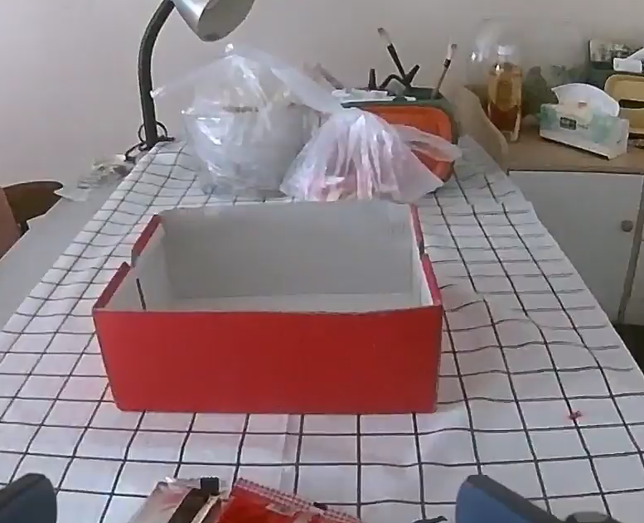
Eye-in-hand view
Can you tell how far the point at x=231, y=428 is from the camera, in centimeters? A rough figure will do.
48cm.
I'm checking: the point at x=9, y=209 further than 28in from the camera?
Yes.
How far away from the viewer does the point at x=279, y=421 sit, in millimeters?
488mm.
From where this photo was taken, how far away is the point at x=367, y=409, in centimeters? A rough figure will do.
49cm.
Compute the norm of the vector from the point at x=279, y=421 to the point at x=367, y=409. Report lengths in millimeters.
72mm.
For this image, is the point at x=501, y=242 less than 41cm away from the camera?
No.
